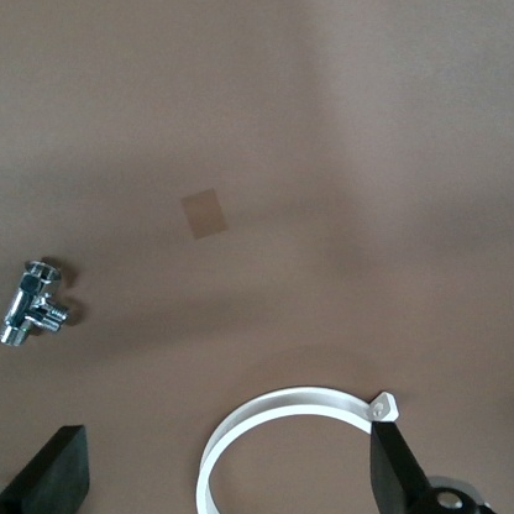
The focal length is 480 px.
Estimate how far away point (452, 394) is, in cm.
36.2
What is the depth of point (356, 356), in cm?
35.1
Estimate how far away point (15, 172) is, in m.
0.308
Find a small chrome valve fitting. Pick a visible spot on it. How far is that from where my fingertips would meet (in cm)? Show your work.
Where the fingertips would meet: at (232, 432), depth ≈ 16.4 cm
Small chrome valve fitting: at (35, 302), depth ≈ 31.8 cm
Forward = object depth - fingertip depth = 31.8 - 16.4 = 15.4 cm
Right of the fingertips ≈ -14.1 cm
Down from the fingertips ≈ -2.8 cm
Total distance = √(forward² + right² + down²) = √(15.4² + (-14.1)² + (-2.8)²) = 21.1 cm
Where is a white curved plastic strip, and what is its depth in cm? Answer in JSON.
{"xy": [271, 413], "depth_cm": 34.0}
